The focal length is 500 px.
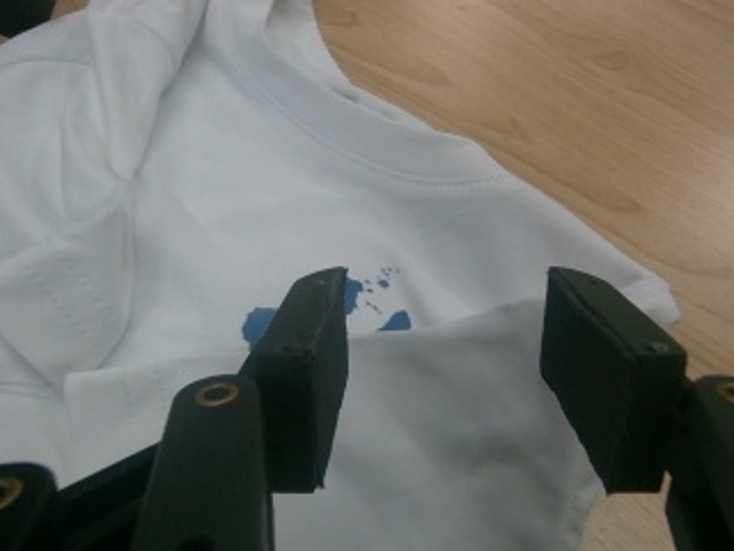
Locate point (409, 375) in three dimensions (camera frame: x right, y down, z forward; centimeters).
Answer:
(0.9, 2.0, 10.0)

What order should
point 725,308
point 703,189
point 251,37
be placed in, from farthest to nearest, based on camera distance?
point 251,37, point 703,189, point 725,308

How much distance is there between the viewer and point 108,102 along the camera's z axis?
0.576ft

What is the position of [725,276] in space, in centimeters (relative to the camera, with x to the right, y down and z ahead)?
(11.0, 0.0, 14.4)

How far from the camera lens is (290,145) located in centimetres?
17.0

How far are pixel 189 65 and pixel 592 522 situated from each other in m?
0.20

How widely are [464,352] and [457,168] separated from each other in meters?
0.07

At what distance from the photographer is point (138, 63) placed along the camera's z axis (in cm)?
18.0

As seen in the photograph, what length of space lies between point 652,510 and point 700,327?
56 mm

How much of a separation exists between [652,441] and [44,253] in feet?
0.45

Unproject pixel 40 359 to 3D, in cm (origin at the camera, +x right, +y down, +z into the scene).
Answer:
(-7.4, 1.9, 11.9)

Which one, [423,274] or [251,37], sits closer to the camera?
[423,274]

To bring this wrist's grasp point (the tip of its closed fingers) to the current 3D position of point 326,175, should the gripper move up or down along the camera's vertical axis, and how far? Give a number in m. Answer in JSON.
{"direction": "up", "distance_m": 0.039}

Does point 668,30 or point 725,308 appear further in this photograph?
point 668,30

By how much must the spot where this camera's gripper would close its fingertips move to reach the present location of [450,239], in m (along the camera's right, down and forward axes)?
(0.007, -0.017, 0.035)

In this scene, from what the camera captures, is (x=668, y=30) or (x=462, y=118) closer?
(x=462, y=118)

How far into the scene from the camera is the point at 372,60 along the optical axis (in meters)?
0.19

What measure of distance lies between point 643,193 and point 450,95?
77 mm

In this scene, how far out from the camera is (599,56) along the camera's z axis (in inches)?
7.59

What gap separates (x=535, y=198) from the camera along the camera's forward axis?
136 mm

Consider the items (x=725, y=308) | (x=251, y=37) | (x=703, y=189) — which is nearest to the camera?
(x=725, y=308)

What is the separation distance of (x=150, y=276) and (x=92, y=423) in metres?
0.05

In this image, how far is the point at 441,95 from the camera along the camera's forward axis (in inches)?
7.26

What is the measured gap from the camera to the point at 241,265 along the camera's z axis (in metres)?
0.15

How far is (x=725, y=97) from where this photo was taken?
0.592 ft

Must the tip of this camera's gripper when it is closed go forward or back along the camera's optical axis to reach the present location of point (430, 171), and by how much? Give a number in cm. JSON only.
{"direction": "forward", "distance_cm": 3.8}

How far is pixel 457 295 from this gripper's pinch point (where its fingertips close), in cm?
3.1
